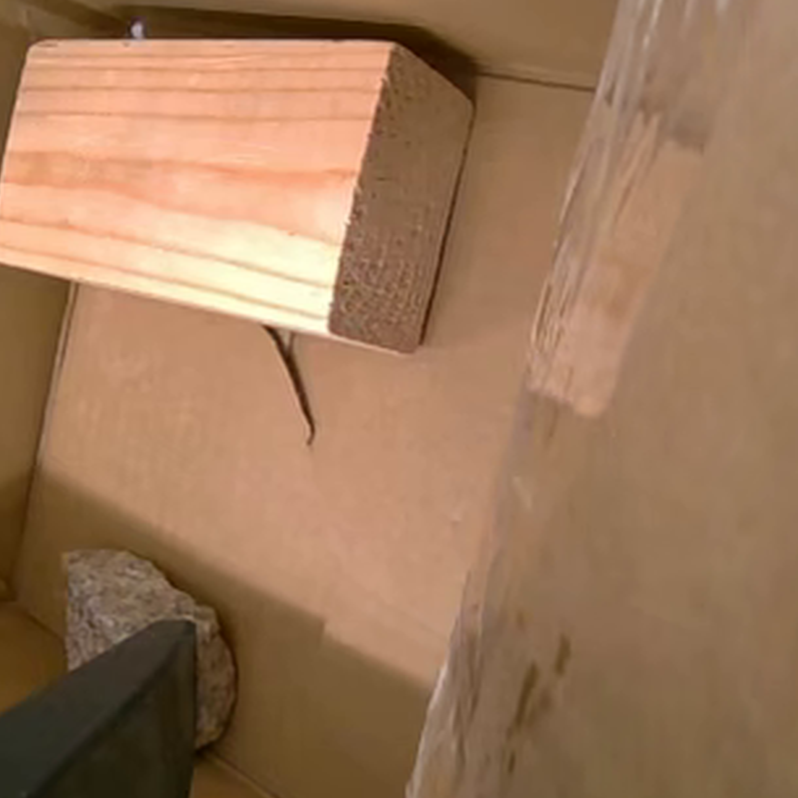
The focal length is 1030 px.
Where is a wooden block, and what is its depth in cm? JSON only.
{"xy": [265, 181], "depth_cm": 21.8}
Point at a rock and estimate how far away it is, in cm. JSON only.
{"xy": [119, 592], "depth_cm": 28.4}
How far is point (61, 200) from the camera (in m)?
0.257
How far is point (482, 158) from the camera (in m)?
0.229
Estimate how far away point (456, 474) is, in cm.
23.8
